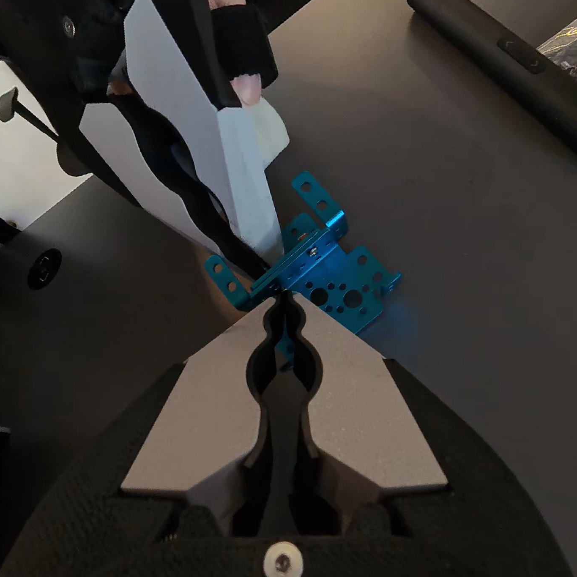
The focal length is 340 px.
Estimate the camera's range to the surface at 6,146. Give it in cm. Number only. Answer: 194.2
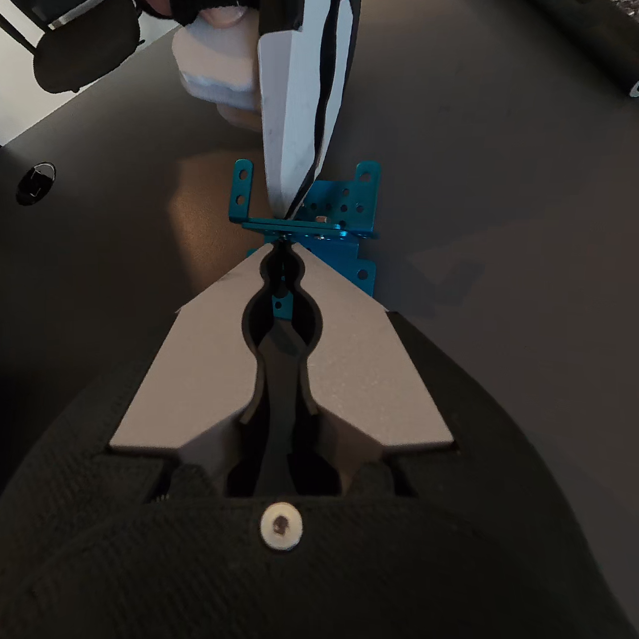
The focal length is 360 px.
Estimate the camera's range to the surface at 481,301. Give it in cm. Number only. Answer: 14.1
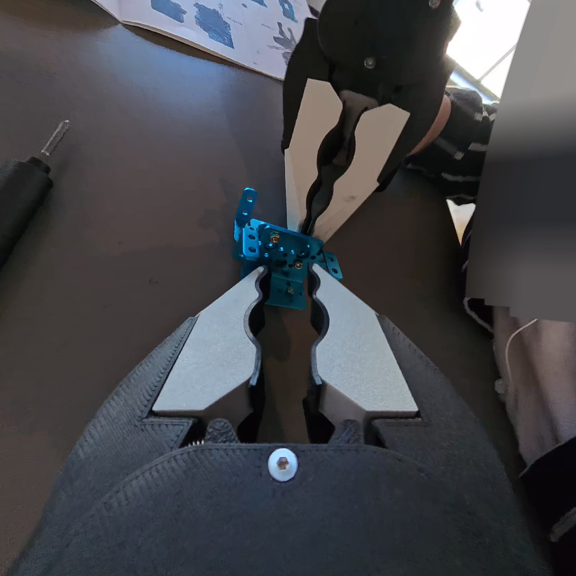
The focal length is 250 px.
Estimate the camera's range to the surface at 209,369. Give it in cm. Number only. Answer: 7.5
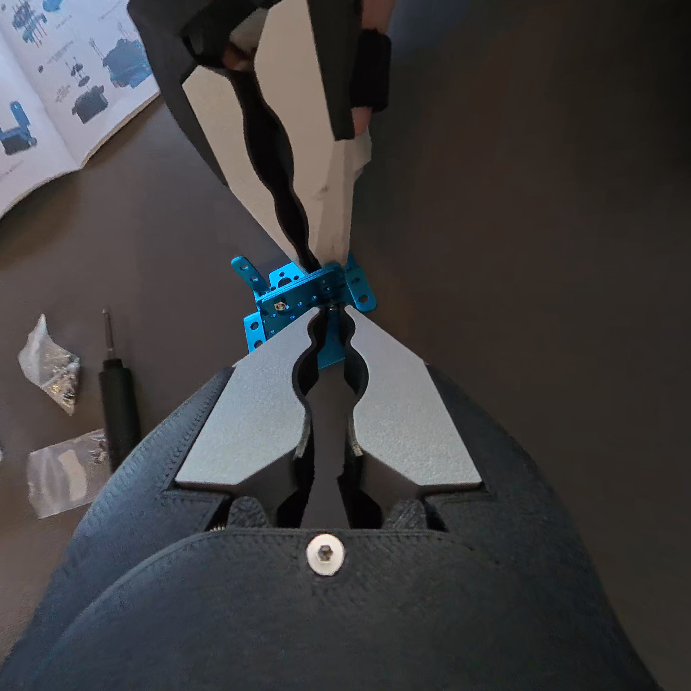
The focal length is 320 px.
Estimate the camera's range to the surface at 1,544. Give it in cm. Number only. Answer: 19.6
